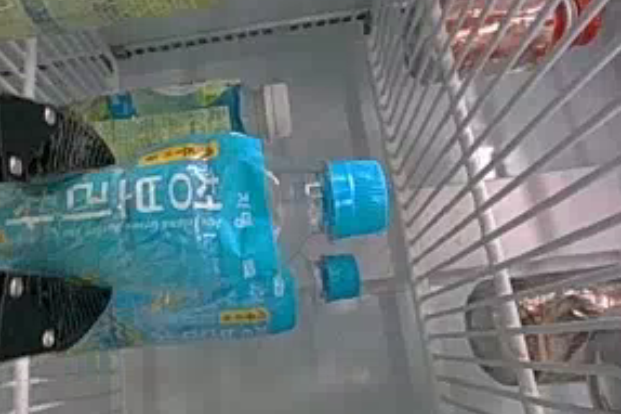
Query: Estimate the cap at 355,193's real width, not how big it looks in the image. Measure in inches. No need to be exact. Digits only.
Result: 1
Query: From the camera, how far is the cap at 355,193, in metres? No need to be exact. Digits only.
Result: 0.17
